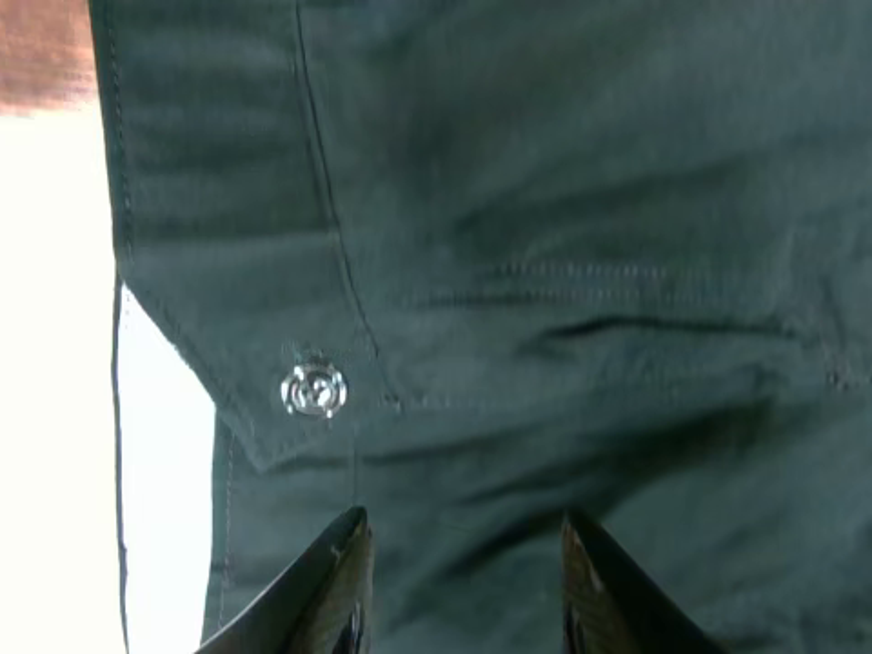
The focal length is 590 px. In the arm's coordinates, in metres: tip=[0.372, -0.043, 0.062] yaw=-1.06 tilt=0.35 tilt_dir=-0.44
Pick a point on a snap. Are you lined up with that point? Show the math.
Snap: at (317, 389)
Where the gripper would land: (389, 378)
Offset right in the picture ~ -0.021 m
Offset up in the picture ~ -0.001 m
Picture right, in the arm's axes = (cos(yaw), sin(yaw)) = (cos(-1.06), sin(-1.06)) = (0.489, -0.872)
Picture up, in the arm's axes = (-sin(yaw), cos(yaw)) = (0.872, 0.489)
Move = offset right * picture right + offset up * picture up = -0.021 * (0.489, -0.872) + (-0.001) * (0.872, 0.489) = (-0.011, 0.018) m
Target = tip + move = (0.372, -0.043) + (-0.011, 0.018) = (0.361, -0.025) m
Distance to move = sqrt((-0.011)**2 + 0.018**2) = 0.021 m
Lined up (within 0.02 m)? 0.021 >= 0.02, so no
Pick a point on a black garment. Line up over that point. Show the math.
Black garment: at (653, 273)
Where the gripper would land: (389, 378)
Offset right in the picture ~ 0.082 m
Offset up in the picture ~ 0.027 m
Picture right, in the arm's axes = (cos(yaw), sin(yaw)) = (cos(-1.06), sin(-1.06)) = (0.489, -0.872)
Picture up, in the arm's axes = (-sin(yaw), cos(yaw)) = (0.872, 0.489)
Move = offset right * picture right + offset up * picture up = 0.082 * (0.489, -0.872) + 0.027 * (0.872, 0.489) = (0.064, -0.058) m
Target = tip + move = (0.372, -0.043) + (0.064, -0.058) = (0.436, -0.101) m
Distance to move = sqrt(0.064**2 + (-0.058)**2) = 0.086 m
Already lined up (within 0.02 m)? 0.086 >= 0.02, so no
